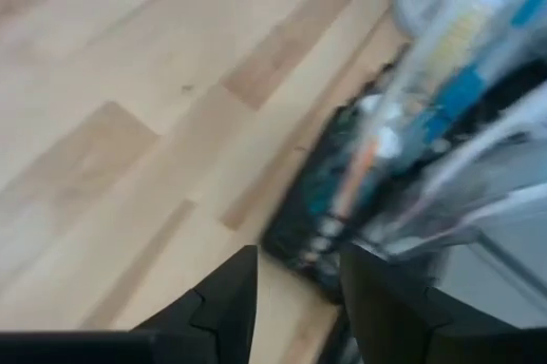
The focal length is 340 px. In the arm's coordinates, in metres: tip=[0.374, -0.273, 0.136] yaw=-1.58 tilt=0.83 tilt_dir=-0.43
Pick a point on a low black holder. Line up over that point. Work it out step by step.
Low black holder: pixel (300, 228)
Spot straight below the gripper: (200, 295)
Error right in the image ≈ 0.061 m
Error up in the image ≈ 0.046 m
Image right, in the arm's axes = (cos(yaw), sin(yaw)) = (cos(-1.58), sin(-1.58)) = (-0.009, -1.000)
Image up, in the arm's axes = (-sin(yaw), cos(yaw)) = (1.000, -0.009)
Move = error right × image right + error up × image up = 0.061 × (-0.009, -1.000) + 0.046 × (1.000, -0.009) = (0.045, -0.061) m
Goal = tip + move = (0.374, -0.273) + (0.045, -0.061) = (0.419, -0.334) m
Length of the move = √(0.045² + (-0.061)²) = 0.076 m
Lined up before the move (within 0.02 m)? 0.076 ≥ 0.02, so no
